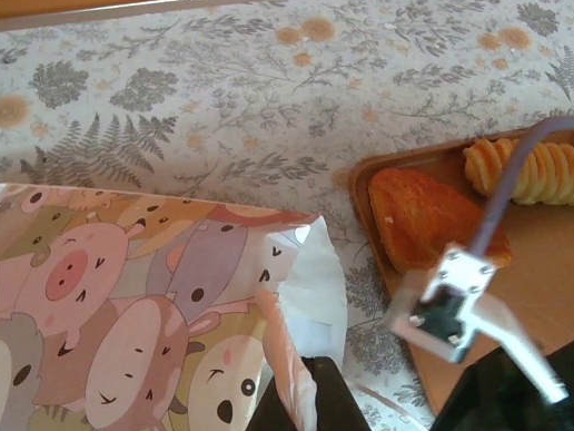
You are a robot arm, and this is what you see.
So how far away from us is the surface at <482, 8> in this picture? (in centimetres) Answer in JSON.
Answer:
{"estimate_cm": 57.9}
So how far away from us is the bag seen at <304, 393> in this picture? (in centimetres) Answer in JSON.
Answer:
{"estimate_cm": 7.1}
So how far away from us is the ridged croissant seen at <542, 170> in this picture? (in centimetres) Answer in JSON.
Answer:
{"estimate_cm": 41.8}
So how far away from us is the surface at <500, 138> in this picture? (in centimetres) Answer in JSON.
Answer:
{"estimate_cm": 48.2}
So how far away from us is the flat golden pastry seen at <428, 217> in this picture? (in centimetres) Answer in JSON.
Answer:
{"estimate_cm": 38.9}
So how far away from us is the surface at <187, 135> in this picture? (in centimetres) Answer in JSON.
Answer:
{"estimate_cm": 45.4}
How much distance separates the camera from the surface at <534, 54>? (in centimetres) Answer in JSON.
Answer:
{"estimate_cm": 55.0}
